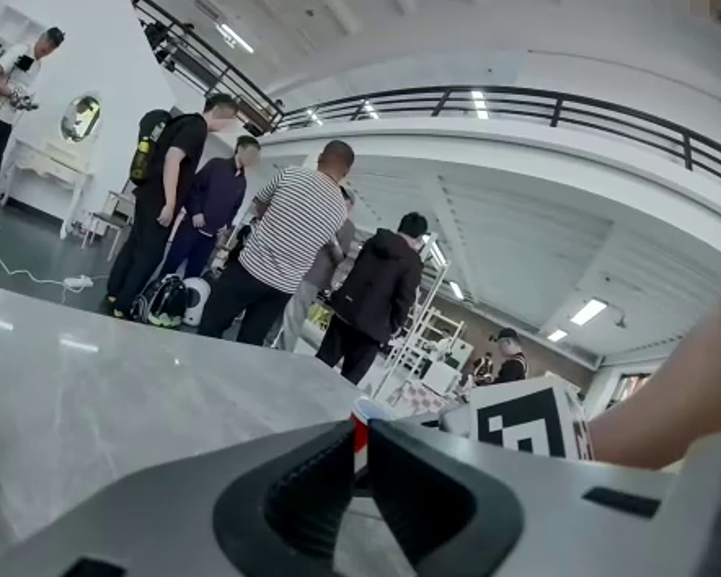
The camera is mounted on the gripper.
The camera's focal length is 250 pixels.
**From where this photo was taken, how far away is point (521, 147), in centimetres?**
Approximately 159.4 centimetres.

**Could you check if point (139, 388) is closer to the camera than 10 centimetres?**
No

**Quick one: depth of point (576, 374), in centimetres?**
About 379.7 centimetres.

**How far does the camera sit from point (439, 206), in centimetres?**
Looks like 289.2 centimetres.

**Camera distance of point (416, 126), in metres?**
Looks like 2.080 metres.

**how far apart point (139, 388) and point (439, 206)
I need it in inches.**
My estimate is 124.3 inches.

